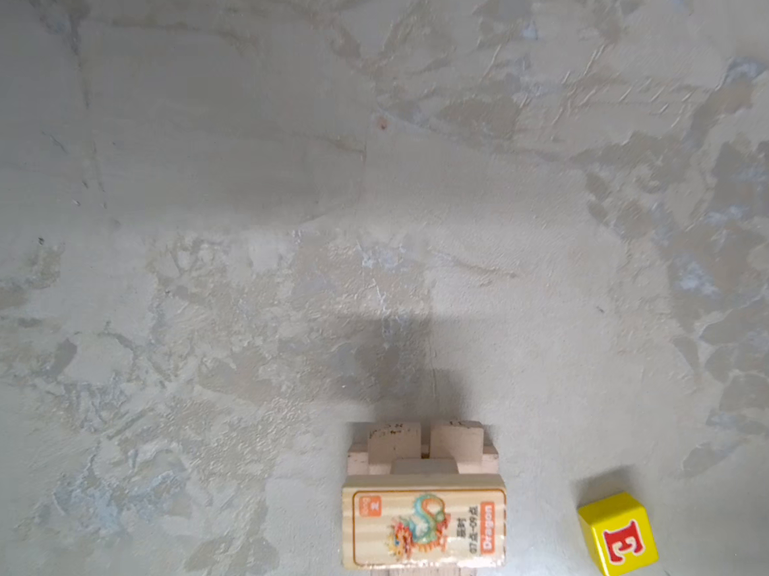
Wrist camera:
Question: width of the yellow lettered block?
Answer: 32 millimeters

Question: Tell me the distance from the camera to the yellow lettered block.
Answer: 218 millimeters

